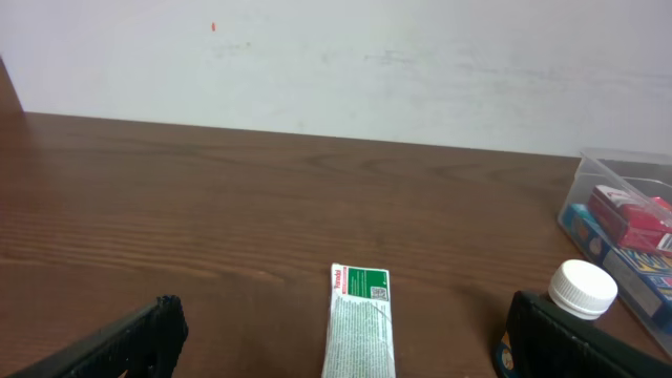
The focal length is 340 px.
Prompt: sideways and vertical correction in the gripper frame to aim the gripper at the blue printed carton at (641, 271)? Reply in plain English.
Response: Go 0.277 meters right and 0.131 meters down.

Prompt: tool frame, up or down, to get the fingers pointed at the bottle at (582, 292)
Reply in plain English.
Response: In gripper coordinates, pointing straight at the bottle at (582, 292) requires the gripper to move down.

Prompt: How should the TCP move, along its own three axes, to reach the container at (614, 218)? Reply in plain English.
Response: Move the gripper 0.284 meters right, 0.108 meters down and 0.229 meters forward.

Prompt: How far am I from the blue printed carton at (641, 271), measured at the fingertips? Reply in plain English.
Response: I estimate 0.353 meters.

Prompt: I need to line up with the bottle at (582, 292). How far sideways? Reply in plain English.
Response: Close to 0.139 meters right.

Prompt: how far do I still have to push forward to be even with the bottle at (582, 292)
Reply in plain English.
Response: It's 0.077 meters.

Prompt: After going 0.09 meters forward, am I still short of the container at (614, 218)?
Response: yes

